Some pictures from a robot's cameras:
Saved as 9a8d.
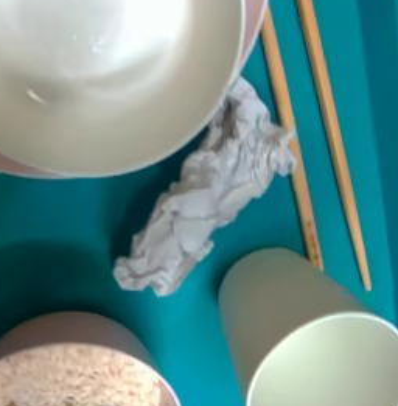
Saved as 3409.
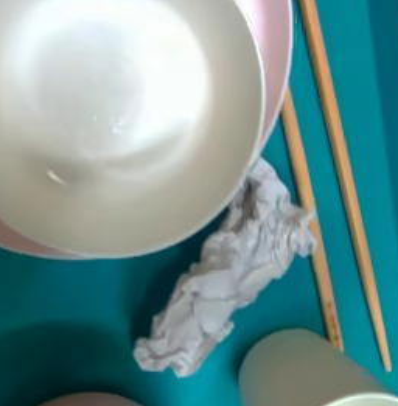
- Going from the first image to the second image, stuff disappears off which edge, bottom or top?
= bottom
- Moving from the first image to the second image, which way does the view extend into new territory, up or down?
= up
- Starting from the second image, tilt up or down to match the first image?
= down
